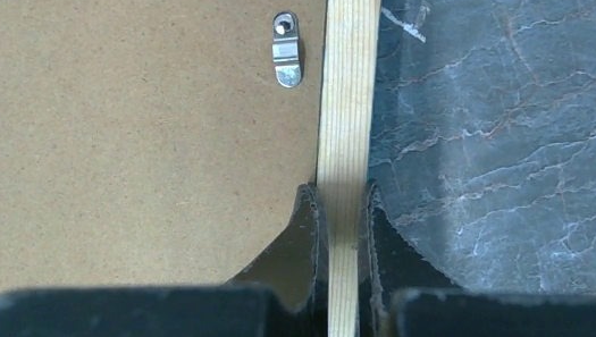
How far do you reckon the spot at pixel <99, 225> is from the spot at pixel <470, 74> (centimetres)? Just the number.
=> 13
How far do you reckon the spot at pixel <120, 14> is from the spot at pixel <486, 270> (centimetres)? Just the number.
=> 15
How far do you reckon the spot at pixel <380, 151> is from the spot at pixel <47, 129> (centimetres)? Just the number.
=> 11
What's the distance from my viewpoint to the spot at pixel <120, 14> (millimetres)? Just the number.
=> 160
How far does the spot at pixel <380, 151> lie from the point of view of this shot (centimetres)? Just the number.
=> 16
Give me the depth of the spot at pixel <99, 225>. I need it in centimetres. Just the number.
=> 18
